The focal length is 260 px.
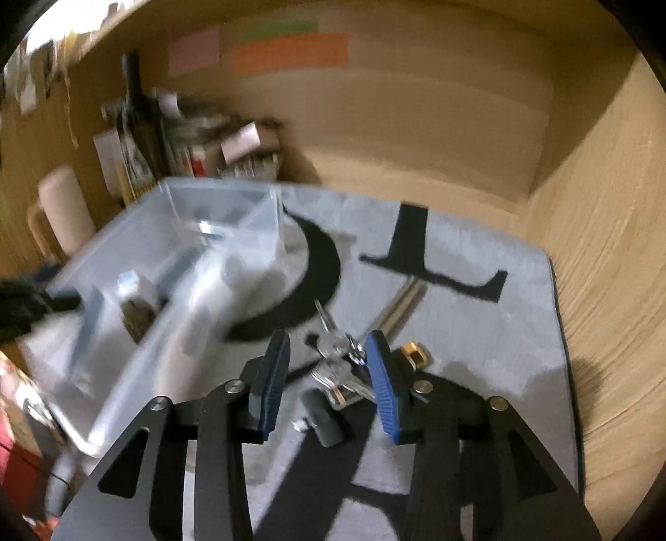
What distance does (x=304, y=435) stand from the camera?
0.483 feet

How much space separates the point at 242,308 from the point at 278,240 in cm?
8.6

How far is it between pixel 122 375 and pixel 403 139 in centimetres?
45.8

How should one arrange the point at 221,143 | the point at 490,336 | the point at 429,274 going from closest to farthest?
the point at 490,336
the point at 429,274
the point at 221,143

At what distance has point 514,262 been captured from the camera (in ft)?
0.835

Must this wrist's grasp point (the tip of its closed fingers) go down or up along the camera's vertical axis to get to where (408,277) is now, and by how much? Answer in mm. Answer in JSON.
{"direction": "up", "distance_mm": 35}

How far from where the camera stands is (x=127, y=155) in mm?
271

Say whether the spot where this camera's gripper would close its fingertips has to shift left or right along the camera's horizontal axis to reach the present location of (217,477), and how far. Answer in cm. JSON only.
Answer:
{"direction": "left", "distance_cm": 2.6}

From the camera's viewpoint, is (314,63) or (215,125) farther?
(215,125)

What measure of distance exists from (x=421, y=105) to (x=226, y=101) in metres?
0.343

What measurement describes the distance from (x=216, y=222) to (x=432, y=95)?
1.130ft

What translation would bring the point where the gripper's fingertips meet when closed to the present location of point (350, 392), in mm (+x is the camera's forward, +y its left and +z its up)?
(35, -15, -43)

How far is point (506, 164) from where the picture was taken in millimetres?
298

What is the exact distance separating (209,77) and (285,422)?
0.548 metres

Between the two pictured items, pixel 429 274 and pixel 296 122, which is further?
pixel 296 122

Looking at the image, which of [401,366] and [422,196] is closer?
[401,366]

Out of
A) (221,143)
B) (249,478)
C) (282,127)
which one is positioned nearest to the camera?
(249,478)

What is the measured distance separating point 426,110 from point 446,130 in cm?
4.1

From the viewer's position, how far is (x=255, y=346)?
19.8 cm

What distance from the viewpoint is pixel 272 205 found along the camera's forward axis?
233mm

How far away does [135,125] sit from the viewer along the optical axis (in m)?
0.249

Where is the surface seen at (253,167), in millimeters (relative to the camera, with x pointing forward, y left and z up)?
(361, 112, 167)

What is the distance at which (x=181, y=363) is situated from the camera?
0.156 meters

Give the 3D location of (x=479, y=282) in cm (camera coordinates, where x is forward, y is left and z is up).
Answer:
(25.1, -17.0, -0.7)

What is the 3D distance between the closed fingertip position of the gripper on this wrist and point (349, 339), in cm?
7.6

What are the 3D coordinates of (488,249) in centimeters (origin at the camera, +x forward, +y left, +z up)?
(27.7, -20.3, 3.4)

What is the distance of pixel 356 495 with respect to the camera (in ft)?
0.380
